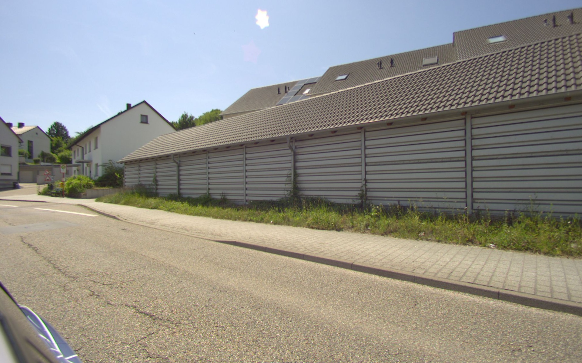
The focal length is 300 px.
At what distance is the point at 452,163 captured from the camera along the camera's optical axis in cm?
750

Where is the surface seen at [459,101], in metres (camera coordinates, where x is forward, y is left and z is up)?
(7.41, -4.23, 1.88)

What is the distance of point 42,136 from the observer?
237 ft

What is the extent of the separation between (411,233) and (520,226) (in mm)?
2058

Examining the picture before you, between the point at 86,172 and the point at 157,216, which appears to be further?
the point at 86,172

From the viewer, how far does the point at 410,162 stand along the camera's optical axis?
8.22 metres

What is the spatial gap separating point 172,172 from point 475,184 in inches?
578

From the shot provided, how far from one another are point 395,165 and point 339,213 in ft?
6.77

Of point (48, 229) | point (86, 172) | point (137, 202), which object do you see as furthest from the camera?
point (86, 172)

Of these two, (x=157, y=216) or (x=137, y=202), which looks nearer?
(x=157, y=216)

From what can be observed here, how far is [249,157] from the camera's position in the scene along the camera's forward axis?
12583mm

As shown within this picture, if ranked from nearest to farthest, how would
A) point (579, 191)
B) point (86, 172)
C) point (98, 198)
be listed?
point (579, 191), point (98, 198), point (86, 172)

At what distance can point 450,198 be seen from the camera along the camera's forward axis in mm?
7636

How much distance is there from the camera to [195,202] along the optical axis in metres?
14.6

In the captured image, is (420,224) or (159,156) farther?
(159,156)

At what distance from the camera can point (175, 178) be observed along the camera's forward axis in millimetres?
16617

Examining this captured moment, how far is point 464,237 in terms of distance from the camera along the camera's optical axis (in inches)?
247

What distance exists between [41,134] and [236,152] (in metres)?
82.0

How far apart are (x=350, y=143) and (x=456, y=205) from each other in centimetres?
340

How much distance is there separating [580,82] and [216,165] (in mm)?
12223

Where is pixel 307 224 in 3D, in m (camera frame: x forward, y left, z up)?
(8.79, -0.60, -1.24)

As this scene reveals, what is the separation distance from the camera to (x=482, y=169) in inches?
280

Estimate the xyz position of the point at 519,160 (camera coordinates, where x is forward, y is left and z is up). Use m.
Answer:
(6.62, -5.10, 0.42)
